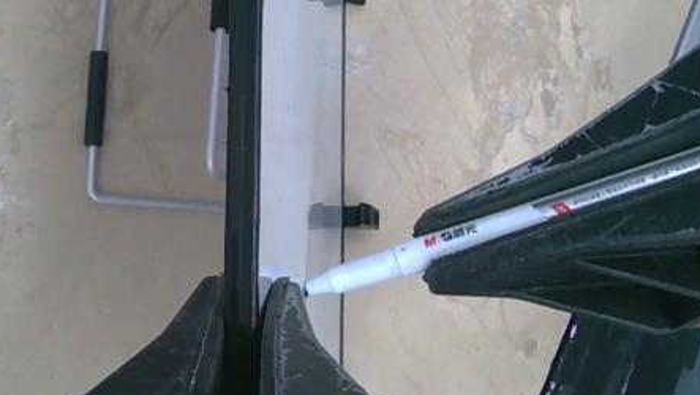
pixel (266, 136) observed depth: 12.5 cm
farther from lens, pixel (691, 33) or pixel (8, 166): Pixel (691, 33)
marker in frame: Y
